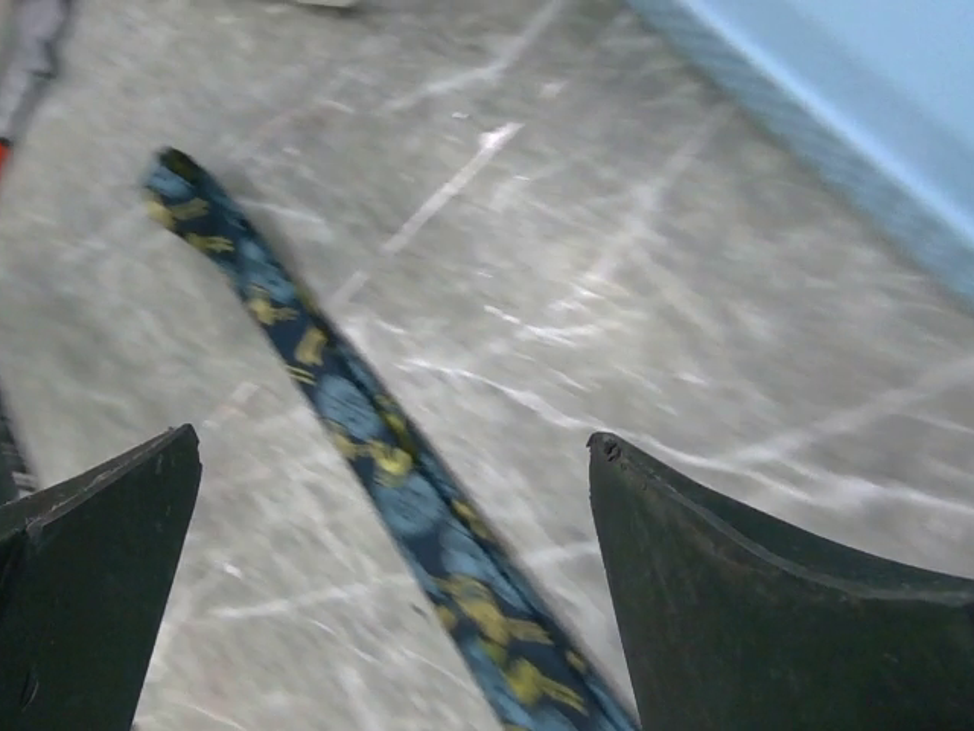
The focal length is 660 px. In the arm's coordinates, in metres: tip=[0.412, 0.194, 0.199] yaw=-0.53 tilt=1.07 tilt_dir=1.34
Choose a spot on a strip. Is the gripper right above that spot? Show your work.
Strip: pixel (539, 684)
Going straight down, the gripper lands at: (591, 444)
Gap right in the image ≈ -0.024 m
Gap up in the image ≈ -0.110 m
Image right, in the arm's axes = (cos(yaw), sin(yaw)) = (cos(-0.53), sin(-0.53)) = (0.863, -0.506)
Image up, in the arm's axes = (-sin(yaw), cos(yaw)) = (0.506, 0.863)
Move = gap right · image right + gap up · image up = -0.024 · (0.863, -0.506) + (-0.110) · (0.506, 0.863) = (-0.076, -0.083) m
Target = tip + move = (0.412, 0.194) + (-0.076, -0.083) = (0.336, 0.111) m
Length of the move = √((-0.076)² + (-0.083)²) = 0.113 m
Lined up (within 0.02 m)? 0.113 ≥ 0.02, so no
